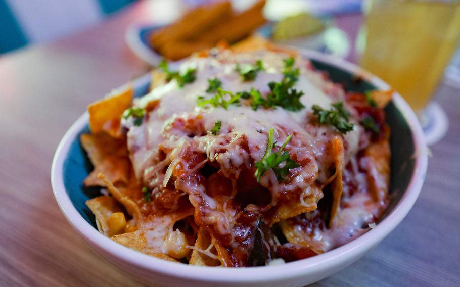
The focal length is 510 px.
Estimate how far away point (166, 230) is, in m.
0.23
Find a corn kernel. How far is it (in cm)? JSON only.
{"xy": [177, 245], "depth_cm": 22.4}
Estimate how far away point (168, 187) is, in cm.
23.7
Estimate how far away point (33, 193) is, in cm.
29.9
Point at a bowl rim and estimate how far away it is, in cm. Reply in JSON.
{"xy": [261, 271], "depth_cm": 19.1}
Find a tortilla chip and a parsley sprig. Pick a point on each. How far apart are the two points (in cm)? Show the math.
Tortilla chip: pixel (337, 177), depth ≈ 23.2 cm
Parsley sprig: pixel (275, 159), depth ≈ 21.3 cm
Gap in the image plane ≈ 3.1 cm
Depth gap = 23.2 - 21.3 = 1.9 cm
Distance = √(gap in the image plane² + depth gap²) = √(3.1² + 1.9²) = 3.6 cm
